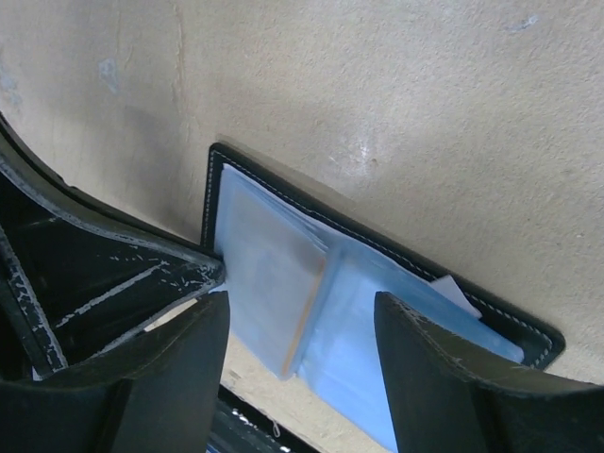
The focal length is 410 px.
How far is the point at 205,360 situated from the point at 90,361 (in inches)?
1.43

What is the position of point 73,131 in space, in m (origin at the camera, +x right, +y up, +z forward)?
(-0.138, 0.057, 0.247)

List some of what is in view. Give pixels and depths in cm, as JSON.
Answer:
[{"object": "cards", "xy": [275, 264], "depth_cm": 18.5}]

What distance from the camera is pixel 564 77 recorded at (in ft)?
0.366

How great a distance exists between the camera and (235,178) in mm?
180

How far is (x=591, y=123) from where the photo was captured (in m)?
0.112

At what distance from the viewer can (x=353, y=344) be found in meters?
0.179

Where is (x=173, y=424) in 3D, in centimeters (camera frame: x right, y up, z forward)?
(-2.7, -4.1, 8.5)

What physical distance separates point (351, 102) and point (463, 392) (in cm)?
10.9

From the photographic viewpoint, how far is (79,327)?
0.165m

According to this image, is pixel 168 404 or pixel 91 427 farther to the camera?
pixel 168 404

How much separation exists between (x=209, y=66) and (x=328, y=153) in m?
0.064

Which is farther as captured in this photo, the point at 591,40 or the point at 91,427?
the point at 591,40

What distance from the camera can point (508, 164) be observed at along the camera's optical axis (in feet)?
0.419

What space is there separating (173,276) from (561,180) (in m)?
0.157

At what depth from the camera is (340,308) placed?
17.6 cm

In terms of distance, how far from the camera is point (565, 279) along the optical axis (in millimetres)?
132
